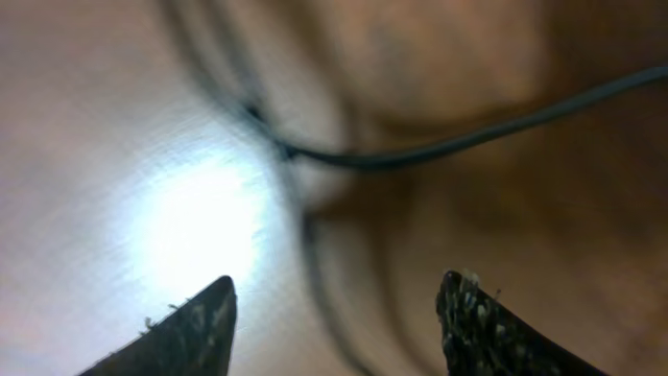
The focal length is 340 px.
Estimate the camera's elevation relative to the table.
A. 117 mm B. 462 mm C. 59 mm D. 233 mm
A
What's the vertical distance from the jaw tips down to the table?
32 mm.
